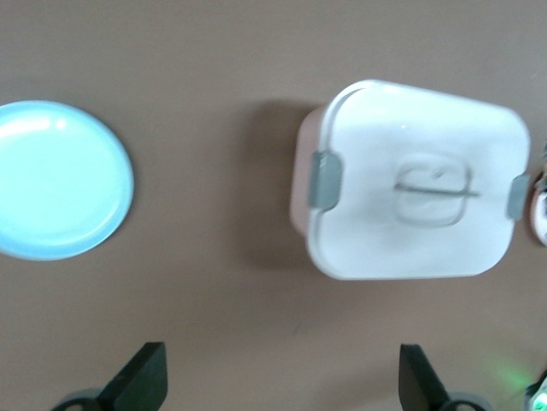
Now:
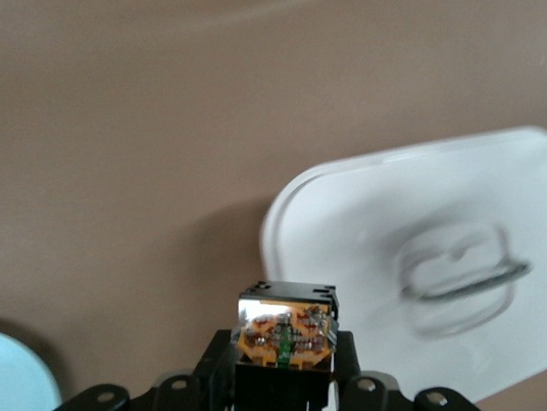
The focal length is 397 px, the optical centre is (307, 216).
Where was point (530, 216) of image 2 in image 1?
[489, 168]
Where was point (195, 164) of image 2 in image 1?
[269, 60]
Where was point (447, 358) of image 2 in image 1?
[409, 240]
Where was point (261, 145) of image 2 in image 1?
[319, 63]
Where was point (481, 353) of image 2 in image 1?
[430, 245]
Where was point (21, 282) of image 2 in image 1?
[125, 103]
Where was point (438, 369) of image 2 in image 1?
[401, 245]
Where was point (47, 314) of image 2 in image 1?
[136, 133]
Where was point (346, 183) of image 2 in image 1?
[386, 99]
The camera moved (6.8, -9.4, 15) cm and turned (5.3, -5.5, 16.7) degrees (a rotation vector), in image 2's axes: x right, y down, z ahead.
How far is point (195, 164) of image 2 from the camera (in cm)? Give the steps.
In image 1: (269, 60)
Lens distortion: small
Without the rotation = (269, 60) rotated by (-5.3, 5.5, -16.7) degrees = (271, 113)
Shift in x = 271 - 195 = 76 px
Pixels from centre = 271 - 307 = -36 px
Depth = (focal length * move right - pixels from centre * move ahead) / shift = (397 * 6.8 - (-36) * 15) / 76 = (2699.6 - (-540)) / 76 = 3239.6 / 76 = 42.6 cm
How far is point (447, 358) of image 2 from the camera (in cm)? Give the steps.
In image 1: (409, 240)
Lens distortion: small
Without the rotation = (409, 240) rotated by (-5.3, 5.5, -16.7) degrees = (459, 241)
Shift in y = 241 - 358 = -117 px
Pixels from centre = 241 - 216 = 25 px
Depth = (focal length * move down - pixels from centre * move ahead) / shift = (397 * (-9.4) - 25 * 15) / (-117) = (-3731.8 - 375) / (-117) = -4106.8 / (-117) = 35.1 cm
